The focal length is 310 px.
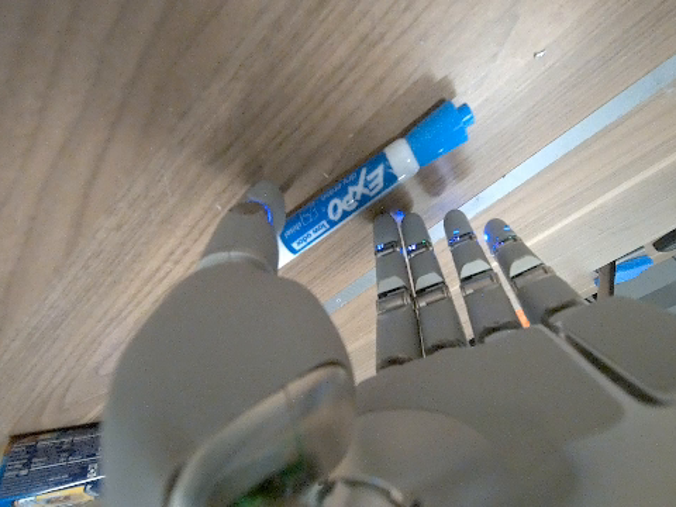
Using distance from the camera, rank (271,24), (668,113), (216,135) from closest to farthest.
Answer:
(271,24)
(216,135)
(668,113)

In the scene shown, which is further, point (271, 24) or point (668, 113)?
point (668, 113)

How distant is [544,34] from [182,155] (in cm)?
14.3

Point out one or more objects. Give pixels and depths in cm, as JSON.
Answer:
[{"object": "white label", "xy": [361, 190], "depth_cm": 14.0}]

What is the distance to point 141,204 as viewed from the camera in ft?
0.457

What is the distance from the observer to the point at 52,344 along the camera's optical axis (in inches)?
8.14

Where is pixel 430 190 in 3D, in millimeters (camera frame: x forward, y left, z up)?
(168, -51, 31)

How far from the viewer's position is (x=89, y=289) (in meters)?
0.173

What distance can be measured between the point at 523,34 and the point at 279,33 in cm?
8.8

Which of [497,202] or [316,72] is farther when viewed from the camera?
[497,202]

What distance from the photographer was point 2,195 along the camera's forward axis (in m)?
0.124

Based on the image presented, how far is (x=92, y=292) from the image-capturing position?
0.175 m

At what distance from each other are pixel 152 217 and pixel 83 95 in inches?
2.02

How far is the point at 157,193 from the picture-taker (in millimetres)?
137

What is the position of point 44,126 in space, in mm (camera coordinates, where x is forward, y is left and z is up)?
(109, 92, 36)

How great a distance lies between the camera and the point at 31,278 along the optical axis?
15.9 cm

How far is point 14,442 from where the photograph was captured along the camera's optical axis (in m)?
0.305

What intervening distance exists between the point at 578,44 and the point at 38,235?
0.758ft
